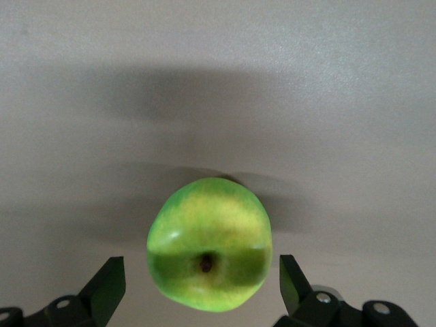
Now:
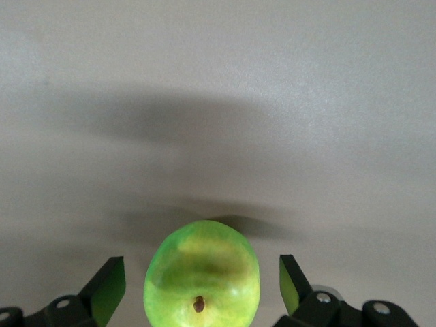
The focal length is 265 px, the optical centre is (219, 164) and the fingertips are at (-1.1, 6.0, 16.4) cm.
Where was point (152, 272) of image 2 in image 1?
[154, 232]
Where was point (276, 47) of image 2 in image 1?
out of view
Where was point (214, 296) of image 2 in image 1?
[222, 254]
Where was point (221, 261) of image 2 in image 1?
[228, 217]
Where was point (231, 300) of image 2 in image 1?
[241, 258]
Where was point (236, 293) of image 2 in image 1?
[245, 251]
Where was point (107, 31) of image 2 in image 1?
out of view
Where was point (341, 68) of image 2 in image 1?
out of view
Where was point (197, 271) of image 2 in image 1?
[201, 229]
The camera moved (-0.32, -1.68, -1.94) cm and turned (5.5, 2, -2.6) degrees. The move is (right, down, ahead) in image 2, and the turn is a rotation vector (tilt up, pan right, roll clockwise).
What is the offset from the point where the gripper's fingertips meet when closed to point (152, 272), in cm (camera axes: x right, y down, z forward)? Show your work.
In image 1: (154, 232)
Lens distortion: small
Without the rotation = (154, 232) rotated by (-5.5, -2, 2.6) degrees = (138, 257)
Disparity in y = 257 - 272 = -15 px
Pixels from centre = 257 - 164 = 93 px
Depth = (focal length * move down - pixels from centre * move ahead) / disparity = (265 * (-1.68) - 93 * (-1.94)) / (-15) = (-445.2 - (-180.42)) / (-15) = -264.78 / (-15) = 17.7 cm
Right of the camera = (x - centre x) * depth / focal length = (152 - 219) * 17.7 / 265 = -4.5 cm
Down from the camera = (y - centre y) * depth / focal length = (272 - 164) * 17.7 / 265 = 7.2 cm
Offset = (right, down, depth) - fingertips = (-4.5, 7.2, 17.7) - (-1.1, 6.0, 16.4) = (-3.4, 1.2, 1.3) cm
Between the fingers? maybe
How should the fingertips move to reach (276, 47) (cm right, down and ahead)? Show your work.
In image 1: out of view, so can't triangulate
Depth: about 18.4 cm
Right of the camera = (x - centre x) * depth / focal length = (276 - 219) * 18.4 / 265 = 4.0 cm
Down from the camera = (y - centre y) * depth / focal length = (47 - 164) * 18.4 / 265 = -8.1 cm
Offset = (right, down, depth) - fingertips = (4.0, -8.1, 18.4) - (-1.1, 6.0, 16.4) = (5.1, -14.1, 2.0) cm
Between the fingers? no
